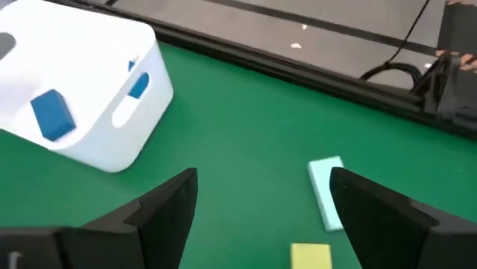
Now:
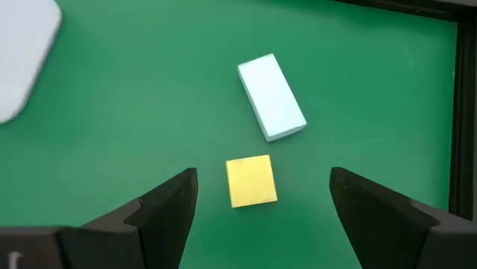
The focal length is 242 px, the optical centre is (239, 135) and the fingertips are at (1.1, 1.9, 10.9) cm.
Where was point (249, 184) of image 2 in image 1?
[309, 266]
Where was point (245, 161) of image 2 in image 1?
[307, 245]
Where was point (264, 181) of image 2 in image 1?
[322, 266]
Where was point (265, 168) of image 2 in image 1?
[325, 256]
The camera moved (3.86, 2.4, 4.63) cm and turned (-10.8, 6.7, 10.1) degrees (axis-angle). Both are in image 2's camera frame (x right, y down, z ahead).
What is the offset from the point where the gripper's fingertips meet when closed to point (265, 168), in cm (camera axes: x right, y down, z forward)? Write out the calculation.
In image 1: (325, 256)
Lens distortion: small
Corrected for the turn = (325, 256) rotated by (10.8, -6.7, -10.1) degrees = (304, 188)
Disparity in x = 304 - 265 = 39 px
Pixels from centre = 304 - 239 = 65 px
Depth = (focal length * move right - pixels from centre * move ahead) / disparity = (242 * 3.86 - 65 * 4.63) / 39 = (934.12 - 300.95) / 39 = 633.17 / 39 = 16.2 cm
Right of the camera = (x - centre x) * depth / focal length = (265 - 239) * 16.2 / 242 = 1.7 cm
Down from the camera = (y - centre y) * depth / focal length = (168 - 135) * 16.2 / 242 = 2.2 cm
Offset = (right, down, depth) - fingertips = (1.7, 2.2, 16.2) - (1.1, 1.9, 10.9) = (0.6, 0.3, 5.3) cm
Between the fingers? no
